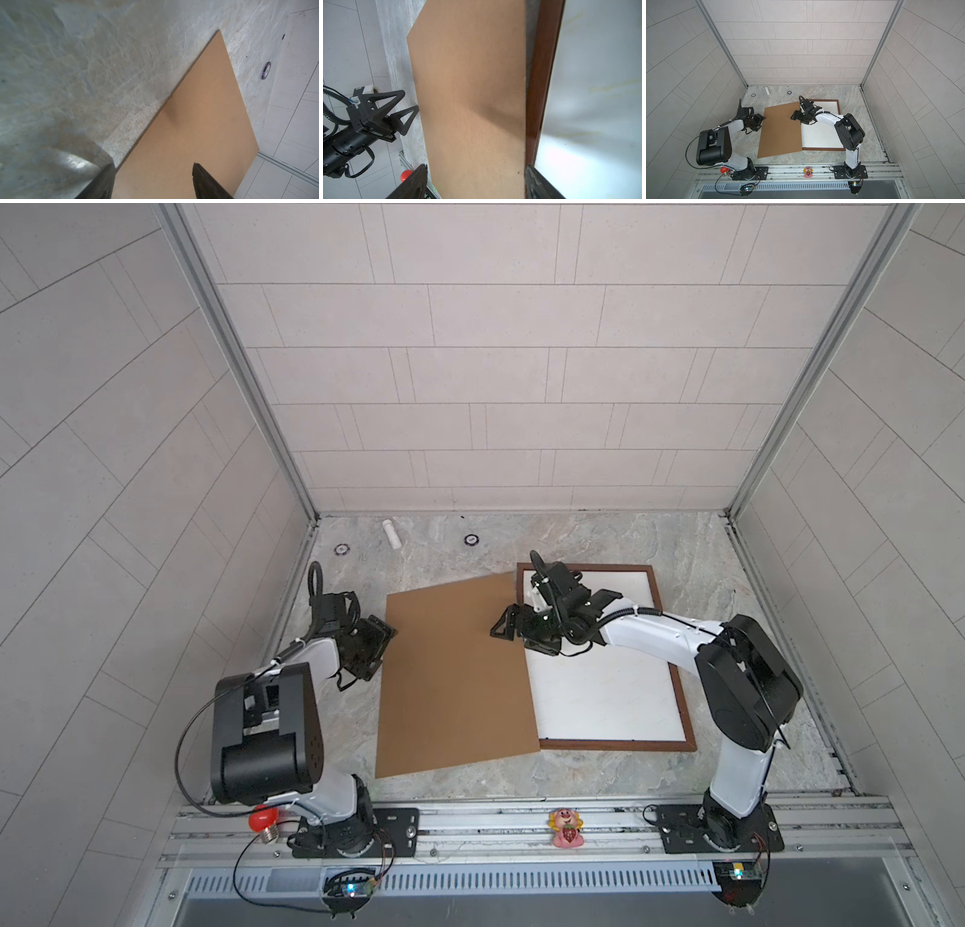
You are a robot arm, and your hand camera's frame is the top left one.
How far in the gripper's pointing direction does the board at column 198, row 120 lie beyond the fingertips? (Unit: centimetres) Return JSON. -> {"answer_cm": 5.9}
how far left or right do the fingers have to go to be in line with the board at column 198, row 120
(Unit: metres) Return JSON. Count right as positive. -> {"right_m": 0.059}
